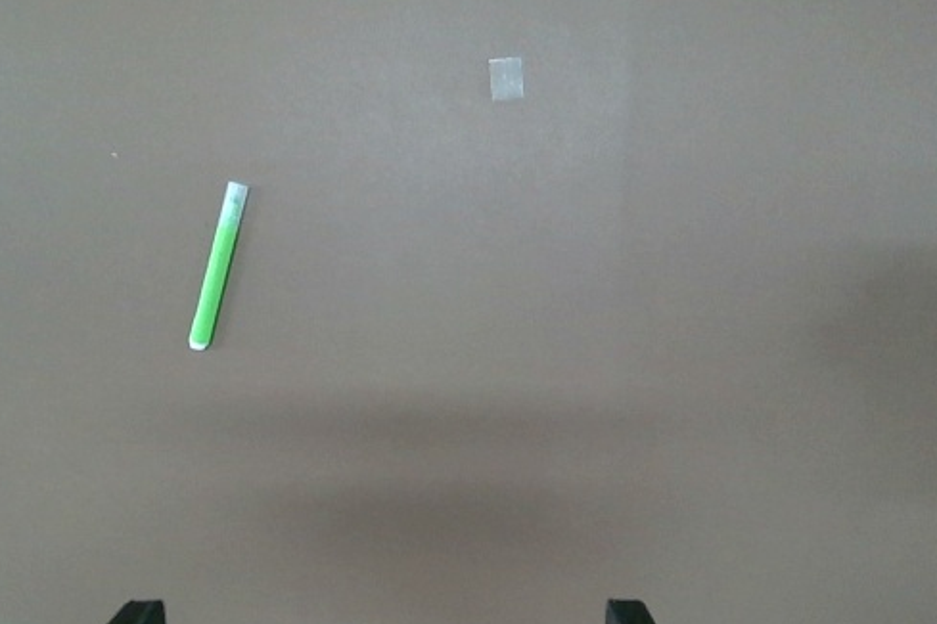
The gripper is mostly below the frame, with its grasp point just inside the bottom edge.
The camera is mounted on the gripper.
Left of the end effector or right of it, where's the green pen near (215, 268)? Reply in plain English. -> Horizontally, the green pen near (215, 268) is offset from the gripper to the left.
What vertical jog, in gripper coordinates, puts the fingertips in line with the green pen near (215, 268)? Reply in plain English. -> The up/down move of the end effector in its own frame that lines it up with the green pen near (215, 268) is 3.1 in up.
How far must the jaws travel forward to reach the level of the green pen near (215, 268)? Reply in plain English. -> The axial distance from the jaws to the green pen near (215, 268) is 16.0 in.
